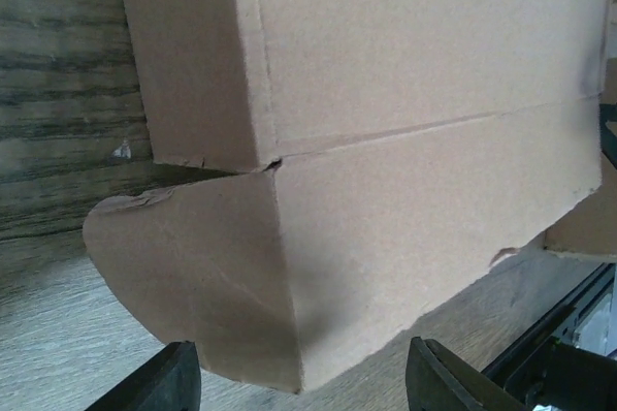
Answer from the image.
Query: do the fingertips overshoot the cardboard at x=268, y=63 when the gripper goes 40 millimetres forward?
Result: Yes.
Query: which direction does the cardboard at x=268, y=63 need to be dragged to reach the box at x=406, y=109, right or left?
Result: right
